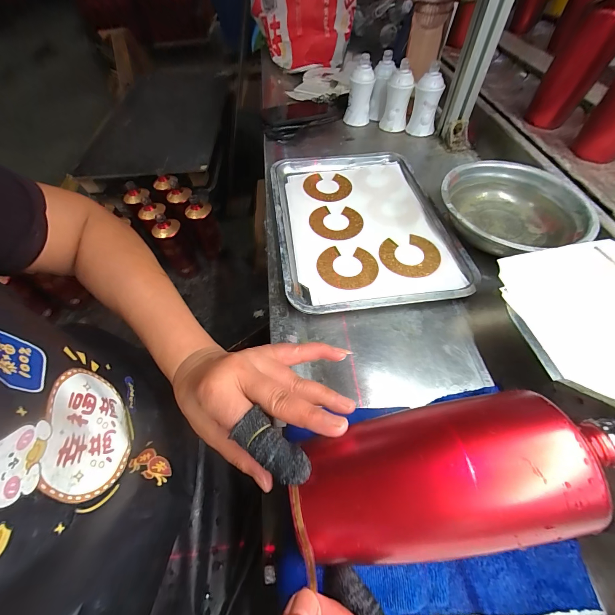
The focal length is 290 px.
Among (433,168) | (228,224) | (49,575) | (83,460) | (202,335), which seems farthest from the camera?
(228,224)

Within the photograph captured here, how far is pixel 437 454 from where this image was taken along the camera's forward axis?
176 millimetres

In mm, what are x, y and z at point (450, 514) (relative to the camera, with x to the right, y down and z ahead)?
(82, 119, 164)

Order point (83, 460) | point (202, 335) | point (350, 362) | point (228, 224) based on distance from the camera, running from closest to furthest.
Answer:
point (83, 460) → point (202, 335) → point (350, 362) → point (228, 224)

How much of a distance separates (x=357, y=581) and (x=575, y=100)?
0.846m

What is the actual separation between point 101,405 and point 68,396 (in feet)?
0.091

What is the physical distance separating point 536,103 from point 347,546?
81.7 cm

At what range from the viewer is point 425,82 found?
57.5 cm

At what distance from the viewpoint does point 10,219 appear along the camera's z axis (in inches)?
8.92

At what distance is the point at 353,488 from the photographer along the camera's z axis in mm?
179

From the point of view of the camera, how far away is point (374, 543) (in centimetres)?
16.8

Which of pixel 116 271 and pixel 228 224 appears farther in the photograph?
pixel 228 224

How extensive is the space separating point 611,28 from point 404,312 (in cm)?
60.6

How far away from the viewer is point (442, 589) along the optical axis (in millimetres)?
189

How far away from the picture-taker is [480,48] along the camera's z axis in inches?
19.45

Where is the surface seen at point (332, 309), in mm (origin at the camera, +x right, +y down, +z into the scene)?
(30, 3, 346)

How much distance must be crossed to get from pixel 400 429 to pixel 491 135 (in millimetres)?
680

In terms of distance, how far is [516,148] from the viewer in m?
0.552

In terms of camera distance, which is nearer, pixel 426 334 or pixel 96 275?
pixel 96 275

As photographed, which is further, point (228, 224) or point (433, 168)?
point (228, 224)

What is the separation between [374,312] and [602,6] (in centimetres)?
67.7

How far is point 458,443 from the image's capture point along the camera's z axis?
0.175m

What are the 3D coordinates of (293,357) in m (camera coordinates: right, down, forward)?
(-0.012, 0.042, 0.242)
